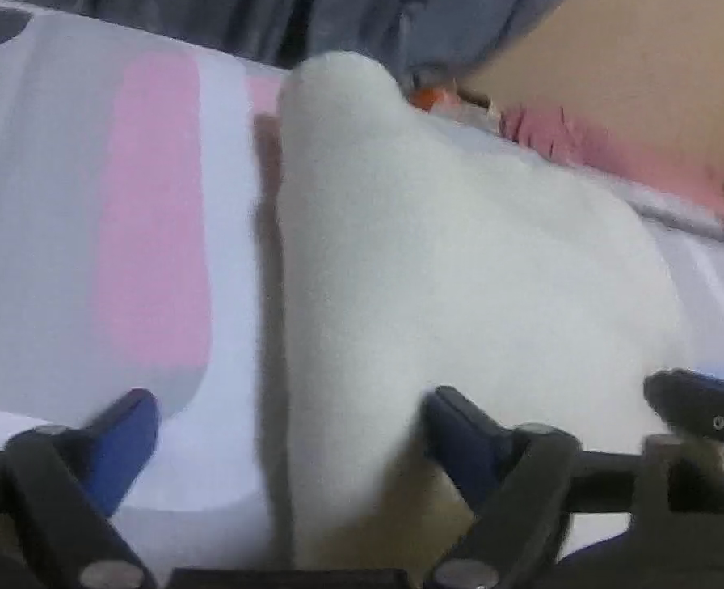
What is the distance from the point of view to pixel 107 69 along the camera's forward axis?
0.23 meters

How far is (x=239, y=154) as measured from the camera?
0.742 ft

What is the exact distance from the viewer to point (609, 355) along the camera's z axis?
206 mm

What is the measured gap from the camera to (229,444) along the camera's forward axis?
0.15 m

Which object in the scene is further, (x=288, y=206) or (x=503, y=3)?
(x=503, y=3)

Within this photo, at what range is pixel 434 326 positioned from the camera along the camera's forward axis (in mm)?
166

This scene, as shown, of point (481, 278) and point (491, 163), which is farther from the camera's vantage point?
point (491, 163)

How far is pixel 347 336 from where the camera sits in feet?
0.51

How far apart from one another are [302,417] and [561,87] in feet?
4.49

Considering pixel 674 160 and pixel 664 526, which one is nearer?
pixel 664 526

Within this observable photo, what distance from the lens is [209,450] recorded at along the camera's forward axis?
0.467ft

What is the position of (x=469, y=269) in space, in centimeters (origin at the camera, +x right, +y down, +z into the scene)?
(3.4, -0.8, 18.5)

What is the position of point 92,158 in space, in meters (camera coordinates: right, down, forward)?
(-0.092, -0.047, 0.189)

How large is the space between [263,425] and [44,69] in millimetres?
173

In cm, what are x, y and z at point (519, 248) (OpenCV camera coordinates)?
(5.6, -1.6, 20.8)

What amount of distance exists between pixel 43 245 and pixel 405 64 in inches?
40.08

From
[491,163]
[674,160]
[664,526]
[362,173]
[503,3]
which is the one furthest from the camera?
[674,160]

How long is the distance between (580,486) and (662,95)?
158.2cm

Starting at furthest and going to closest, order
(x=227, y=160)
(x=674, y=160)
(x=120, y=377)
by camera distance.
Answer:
(x=674, y=160) → (x=227, y=160) → (x=120, y=377)

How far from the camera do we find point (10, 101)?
0.19 m

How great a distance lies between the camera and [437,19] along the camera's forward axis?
1045 mm

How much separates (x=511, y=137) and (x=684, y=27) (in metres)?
0.57

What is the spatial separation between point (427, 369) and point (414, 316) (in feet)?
0.05
